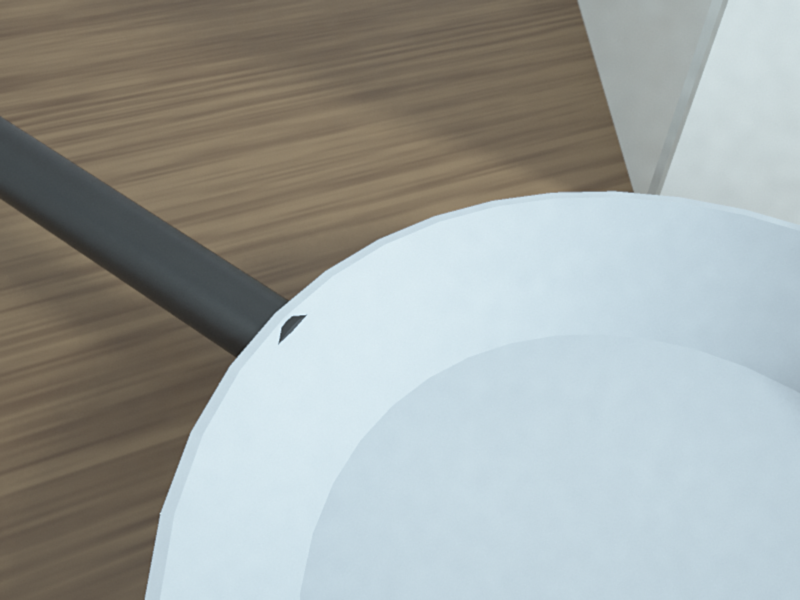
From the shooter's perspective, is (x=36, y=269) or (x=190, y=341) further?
(x=36, y=269)

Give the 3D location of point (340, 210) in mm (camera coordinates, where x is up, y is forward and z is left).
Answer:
(37, 300, 25)

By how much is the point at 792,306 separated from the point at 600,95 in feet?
0.577

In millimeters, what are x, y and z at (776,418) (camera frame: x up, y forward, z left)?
(-37, 226, -119)

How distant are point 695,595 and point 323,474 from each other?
104mm

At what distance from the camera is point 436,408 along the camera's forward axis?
0.743 ft

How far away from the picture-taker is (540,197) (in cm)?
23.6

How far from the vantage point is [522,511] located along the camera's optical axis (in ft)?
0.665

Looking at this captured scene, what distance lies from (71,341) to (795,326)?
0.791ft

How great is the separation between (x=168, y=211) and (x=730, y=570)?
0.781 feet

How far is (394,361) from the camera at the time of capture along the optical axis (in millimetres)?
225

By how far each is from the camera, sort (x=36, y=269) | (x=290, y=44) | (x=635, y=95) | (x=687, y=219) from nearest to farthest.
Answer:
1. (x=687, y=219)
2. (x=36, y=269)
3. (x=635, y=95)
4. (x=290, y=44)

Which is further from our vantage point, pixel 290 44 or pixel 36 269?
pixel 290 44

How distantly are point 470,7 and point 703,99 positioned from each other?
0.716 feet

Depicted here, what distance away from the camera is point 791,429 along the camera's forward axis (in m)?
0.224

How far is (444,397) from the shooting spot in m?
0.229

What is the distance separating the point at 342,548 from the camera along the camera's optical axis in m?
0.194

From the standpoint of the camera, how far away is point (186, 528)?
157mm

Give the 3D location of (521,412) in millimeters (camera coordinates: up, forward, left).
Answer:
(-35, 226, -38)

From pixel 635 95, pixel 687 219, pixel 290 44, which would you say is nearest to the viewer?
pixel 687 219

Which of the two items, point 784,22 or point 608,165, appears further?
point 608,165

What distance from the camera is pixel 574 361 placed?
0.790 ft

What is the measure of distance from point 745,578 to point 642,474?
37mm
